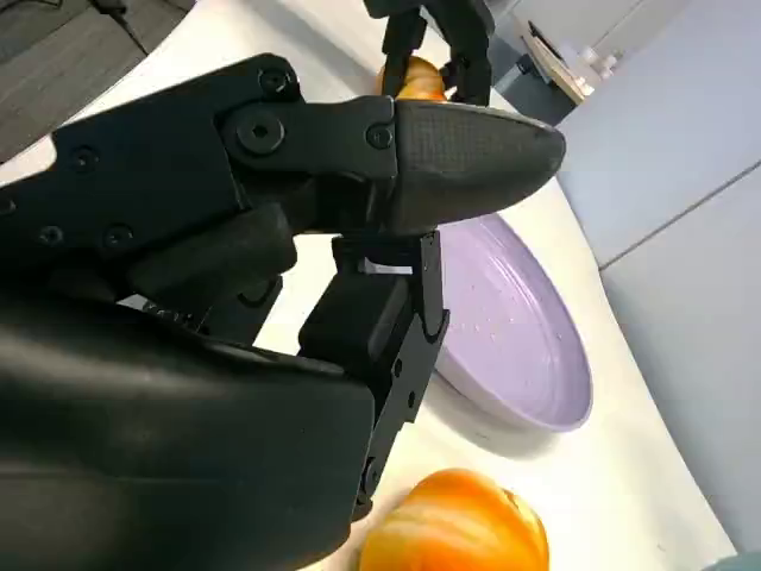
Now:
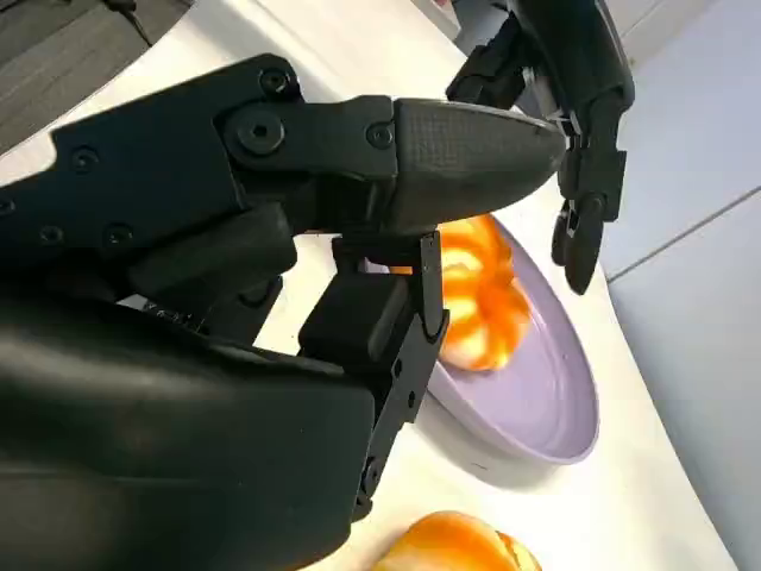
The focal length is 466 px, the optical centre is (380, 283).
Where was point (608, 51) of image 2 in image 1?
moved
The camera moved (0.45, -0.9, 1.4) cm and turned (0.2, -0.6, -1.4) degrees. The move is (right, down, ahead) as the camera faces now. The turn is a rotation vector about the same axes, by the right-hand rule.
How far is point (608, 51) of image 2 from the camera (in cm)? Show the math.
In image 1: it moved, so can't triangulate
Depth by eye ≈ 20.9 cm
